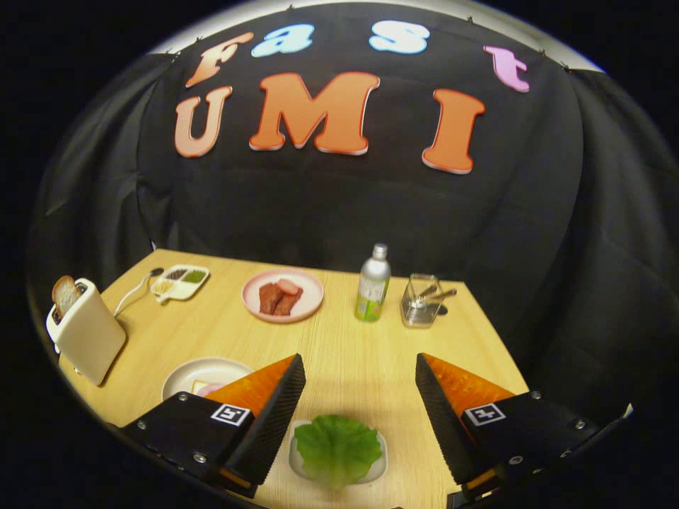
Please compute the straight-line distance between the tabletop at (357, 353) and the bottle at (373, 284). In mm, please. Answer in JSON.
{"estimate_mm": 156}
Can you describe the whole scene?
A light wooden table holds a toaster with bread in it, a divided dish, plates of food, a bottle, a clear container with utensils and a dish of leafy greens. Behind it hangs a dark curtain with colourful letters spelling "Fast UMI". The two jaws of a gripper reach in from the bottom of the view.
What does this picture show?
It shows a gripper's two jaws over a wooden table set with food, a toaster, a bottle and other items, in front of a dark curtain with large letters on it.
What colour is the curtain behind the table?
The curtain is black.
Taking depth into account, what's the distance between the surface at (361, 302) and the white plate at (198, 373) in mm? Answer in JSON.
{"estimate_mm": 359}
